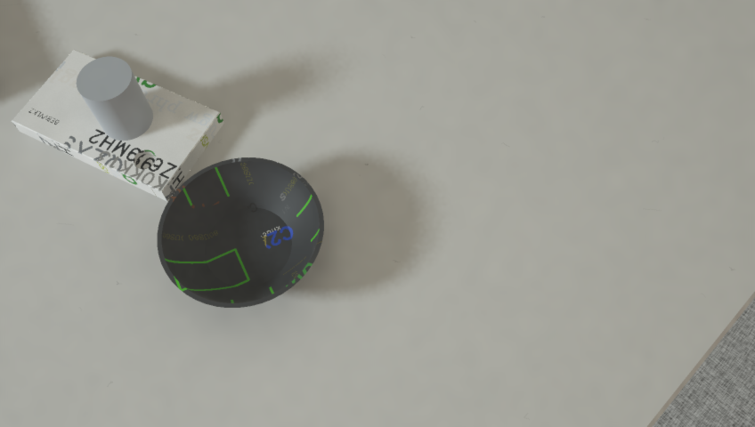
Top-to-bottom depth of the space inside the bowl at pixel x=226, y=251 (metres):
0.021
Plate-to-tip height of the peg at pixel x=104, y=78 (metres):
0.037
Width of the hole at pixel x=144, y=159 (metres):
0.012
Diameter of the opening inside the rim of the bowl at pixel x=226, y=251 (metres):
0.078
